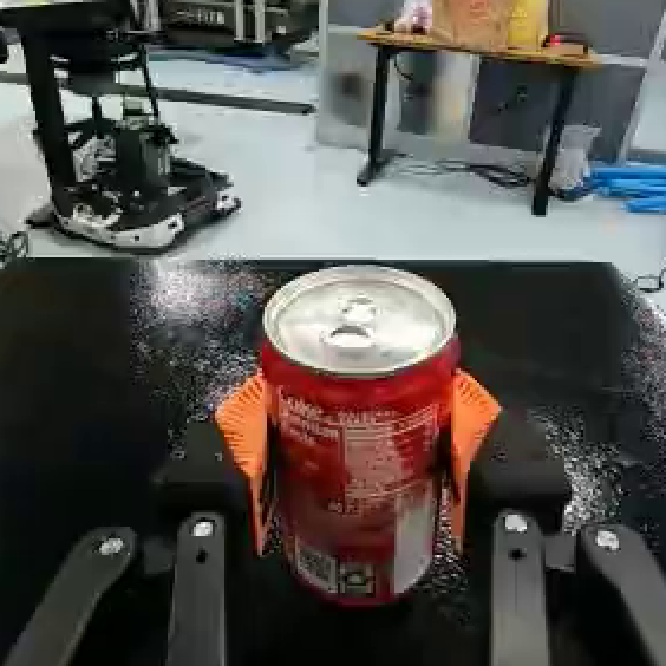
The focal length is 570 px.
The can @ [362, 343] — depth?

6.2 inches

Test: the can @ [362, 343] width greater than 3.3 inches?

No

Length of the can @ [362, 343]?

4.4 inches

